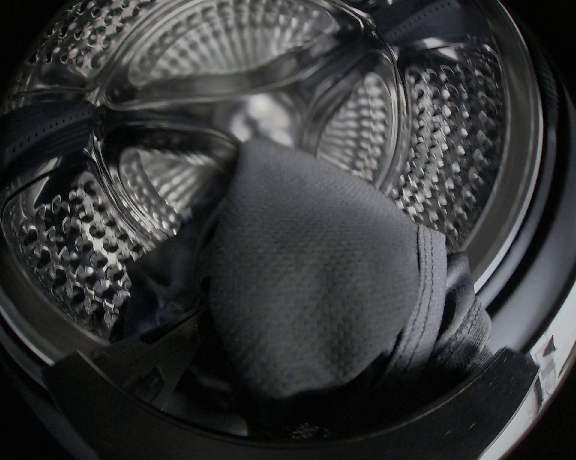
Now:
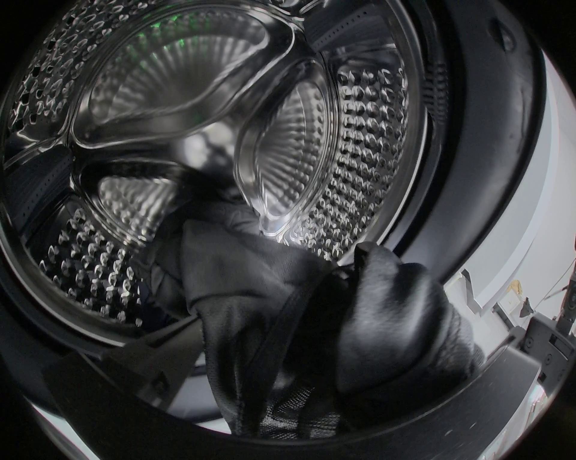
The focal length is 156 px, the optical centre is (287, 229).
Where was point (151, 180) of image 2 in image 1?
[183, 156]
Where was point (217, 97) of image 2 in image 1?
[282, 61]
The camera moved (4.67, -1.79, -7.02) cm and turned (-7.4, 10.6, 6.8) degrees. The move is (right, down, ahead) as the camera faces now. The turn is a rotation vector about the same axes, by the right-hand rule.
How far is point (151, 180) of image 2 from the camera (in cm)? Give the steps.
Match in image 1: (183, 156)
Lens distortion: too large to triangulate
Estimated depth ≈ 20.0 cm
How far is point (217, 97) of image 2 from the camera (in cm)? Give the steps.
Match in image 1: (282, 61)
Lens distortion: too large to triangulate
Estimated depth ≈ 15.7 cm
